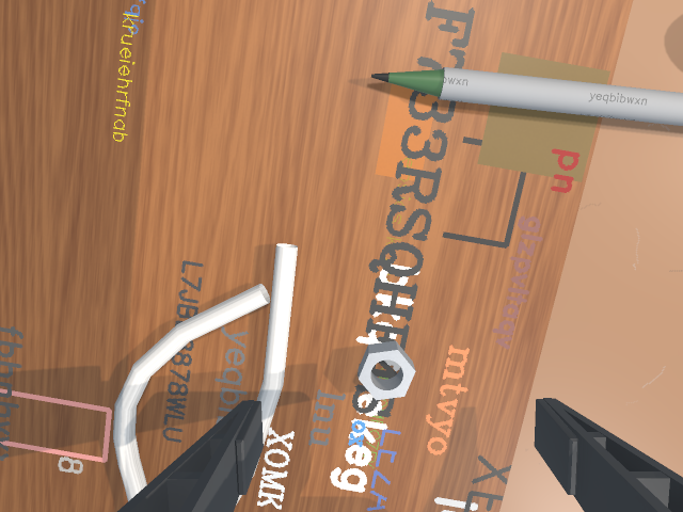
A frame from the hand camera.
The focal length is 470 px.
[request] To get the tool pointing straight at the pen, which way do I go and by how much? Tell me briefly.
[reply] Translate 4.3 centimeters right and 8.4 centimeters up.
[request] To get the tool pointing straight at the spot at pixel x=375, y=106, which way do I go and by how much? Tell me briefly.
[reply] Translate 0.5 centimeters left and 8.2 centimeters up.
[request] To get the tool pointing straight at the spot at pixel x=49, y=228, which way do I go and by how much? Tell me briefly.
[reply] Translate 11.1 centimeters left and 4.4 centimeters up.
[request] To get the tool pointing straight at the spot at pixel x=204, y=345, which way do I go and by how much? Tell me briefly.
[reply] Translate 6.2 centimeters left and 0.5 centimeters up.
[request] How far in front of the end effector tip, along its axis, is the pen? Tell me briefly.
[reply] Something like 3.2 centimeters.
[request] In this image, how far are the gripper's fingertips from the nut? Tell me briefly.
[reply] About 4.0 centimeters.
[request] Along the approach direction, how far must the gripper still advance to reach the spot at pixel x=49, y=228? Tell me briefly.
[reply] 4.2 centimeters from the fingertips.
